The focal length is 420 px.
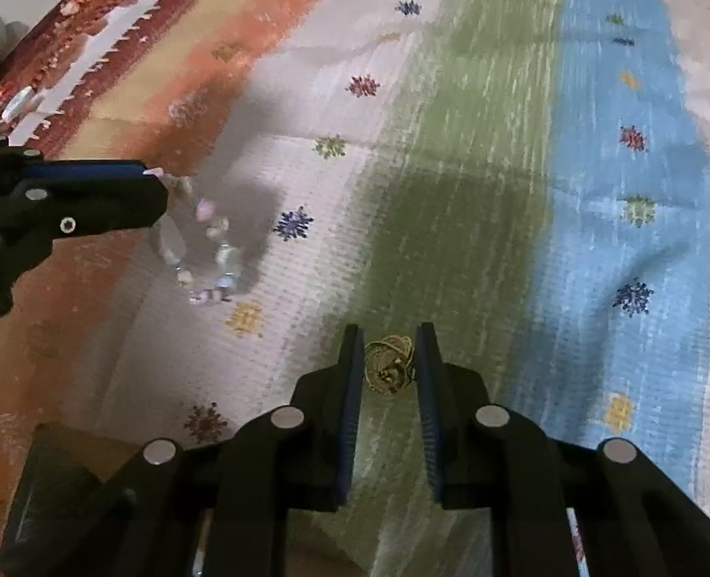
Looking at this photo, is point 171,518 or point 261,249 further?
point 261,249

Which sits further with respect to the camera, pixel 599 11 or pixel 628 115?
pixel 599 11

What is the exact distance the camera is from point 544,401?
17.4cm

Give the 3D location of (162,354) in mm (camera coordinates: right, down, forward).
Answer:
(-107, 39, 212)

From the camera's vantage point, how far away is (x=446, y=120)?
9.70 inches

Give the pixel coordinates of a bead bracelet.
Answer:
[202, 247]

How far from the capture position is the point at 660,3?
0.27m

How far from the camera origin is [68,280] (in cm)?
23.8

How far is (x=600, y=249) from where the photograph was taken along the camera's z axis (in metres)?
0.20

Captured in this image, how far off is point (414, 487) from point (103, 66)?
1.609ft

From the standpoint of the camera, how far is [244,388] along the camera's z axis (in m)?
0.20

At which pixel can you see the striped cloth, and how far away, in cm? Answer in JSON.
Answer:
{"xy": [629, 125], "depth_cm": 22.0}

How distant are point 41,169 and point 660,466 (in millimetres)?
278

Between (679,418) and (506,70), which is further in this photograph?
(506,70)

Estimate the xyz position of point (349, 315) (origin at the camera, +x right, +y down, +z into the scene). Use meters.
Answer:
(-0.003, 0.014, 0.207)

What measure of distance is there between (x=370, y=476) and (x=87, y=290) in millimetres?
205

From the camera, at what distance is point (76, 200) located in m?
0.10

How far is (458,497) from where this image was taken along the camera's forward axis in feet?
0.23

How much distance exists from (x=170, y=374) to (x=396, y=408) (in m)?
0.12
